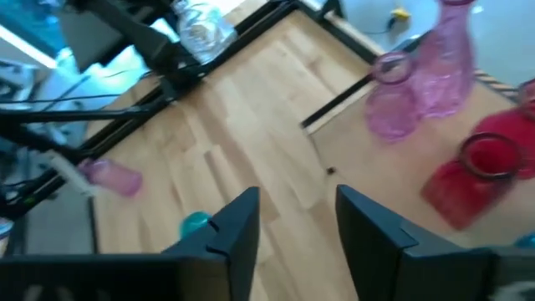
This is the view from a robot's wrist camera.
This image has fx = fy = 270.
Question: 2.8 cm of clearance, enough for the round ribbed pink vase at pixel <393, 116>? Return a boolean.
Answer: false

